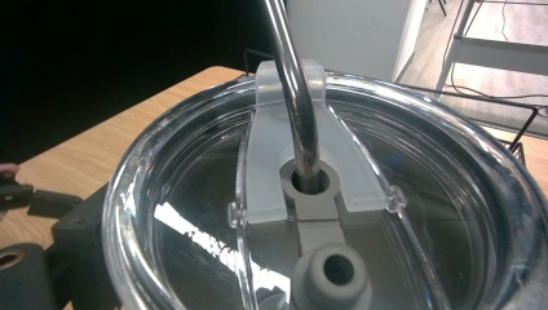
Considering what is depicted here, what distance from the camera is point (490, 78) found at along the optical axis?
6.751 ft

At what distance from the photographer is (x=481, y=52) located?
5.109 ft

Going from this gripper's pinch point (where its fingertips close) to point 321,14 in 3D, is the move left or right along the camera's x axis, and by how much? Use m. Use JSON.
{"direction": "right", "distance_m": 0.295}

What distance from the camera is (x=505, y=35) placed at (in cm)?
258.0

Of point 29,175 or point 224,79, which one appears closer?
point 29,175

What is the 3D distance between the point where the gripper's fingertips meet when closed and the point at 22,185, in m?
0.264

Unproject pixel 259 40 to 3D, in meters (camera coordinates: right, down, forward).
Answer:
(-0.091, -0.769, 1.870)

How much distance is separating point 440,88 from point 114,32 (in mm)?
1831

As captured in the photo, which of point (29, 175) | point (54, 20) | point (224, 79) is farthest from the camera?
point (54, 20)

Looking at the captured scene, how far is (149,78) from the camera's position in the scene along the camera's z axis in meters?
1.419

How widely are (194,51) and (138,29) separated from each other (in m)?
0.362

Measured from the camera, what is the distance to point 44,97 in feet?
3.428

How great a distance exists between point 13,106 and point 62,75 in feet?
0.641

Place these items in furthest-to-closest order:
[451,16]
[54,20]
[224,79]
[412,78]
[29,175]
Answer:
[451,16] > [412,78] > [54,20] > [224,79] > [29,175]

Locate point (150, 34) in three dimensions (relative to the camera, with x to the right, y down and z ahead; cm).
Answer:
(-59.1, -58.8, 134.9)

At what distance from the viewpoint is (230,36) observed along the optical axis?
172.8cm

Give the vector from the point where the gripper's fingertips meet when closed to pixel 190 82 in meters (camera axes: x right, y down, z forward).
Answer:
(-0.197, -0.177, 0.529)

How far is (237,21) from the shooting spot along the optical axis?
1.701 meters

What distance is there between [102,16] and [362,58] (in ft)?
4.746

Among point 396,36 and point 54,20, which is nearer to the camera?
point 54,20

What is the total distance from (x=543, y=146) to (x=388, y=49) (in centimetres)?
147.9

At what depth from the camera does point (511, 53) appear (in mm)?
1506

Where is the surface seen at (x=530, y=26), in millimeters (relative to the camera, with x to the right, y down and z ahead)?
(2583, -1297, 2803)

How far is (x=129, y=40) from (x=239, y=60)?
2.371 feet

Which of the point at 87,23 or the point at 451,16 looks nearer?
the point at 87,23

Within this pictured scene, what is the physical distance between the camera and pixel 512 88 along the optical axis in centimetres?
191.3
